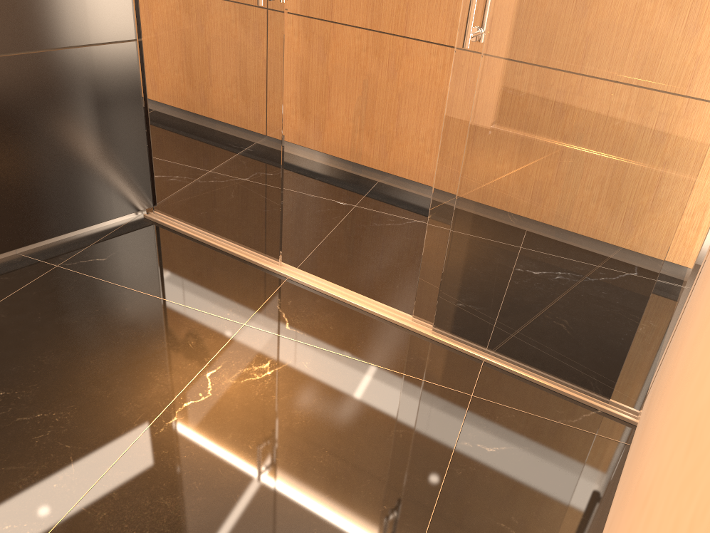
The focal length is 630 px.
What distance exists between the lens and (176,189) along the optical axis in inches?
130

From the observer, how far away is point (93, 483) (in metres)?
1.96

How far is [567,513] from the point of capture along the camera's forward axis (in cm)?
201

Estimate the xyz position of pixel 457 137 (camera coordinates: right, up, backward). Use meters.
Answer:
(0.38, 0.48, -2.33)

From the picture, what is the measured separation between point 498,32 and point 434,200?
68 centimetres

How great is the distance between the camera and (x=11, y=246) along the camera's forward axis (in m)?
2.96

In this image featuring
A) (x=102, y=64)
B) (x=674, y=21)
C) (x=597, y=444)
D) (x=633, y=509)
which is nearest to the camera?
(x=633, y=509)

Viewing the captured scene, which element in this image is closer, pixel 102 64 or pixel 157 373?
pixel 157 373

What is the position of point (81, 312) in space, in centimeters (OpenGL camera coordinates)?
(-117, -20, -270)

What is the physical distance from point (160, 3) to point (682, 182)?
7.44 ft

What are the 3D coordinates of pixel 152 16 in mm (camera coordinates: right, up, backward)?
(-925, 1138, -2887)

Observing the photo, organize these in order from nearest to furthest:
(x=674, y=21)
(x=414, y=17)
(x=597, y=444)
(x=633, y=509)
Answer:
(x=633, y=509), (x=674, y=21), (x=597, y=444), (x=414, y=17)

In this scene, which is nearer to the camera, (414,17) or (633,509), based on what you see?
(633,509)

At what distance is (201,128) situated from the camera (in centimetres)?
301

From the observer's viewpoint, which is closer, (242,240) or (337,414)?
(337,414)

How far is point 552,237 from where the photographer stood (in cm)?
226

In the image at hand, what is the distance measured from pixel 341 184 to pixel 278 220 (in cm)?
113

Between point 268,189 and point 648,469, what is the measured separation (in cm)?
207

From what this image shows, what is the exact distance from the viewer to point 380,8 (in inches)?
141

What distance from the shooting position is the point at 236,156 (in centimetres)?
297

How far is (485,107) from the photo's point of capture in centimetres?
220

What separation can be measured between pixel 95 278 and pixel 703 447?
2.71 metres

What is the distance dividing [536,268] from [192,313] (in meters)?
1.46
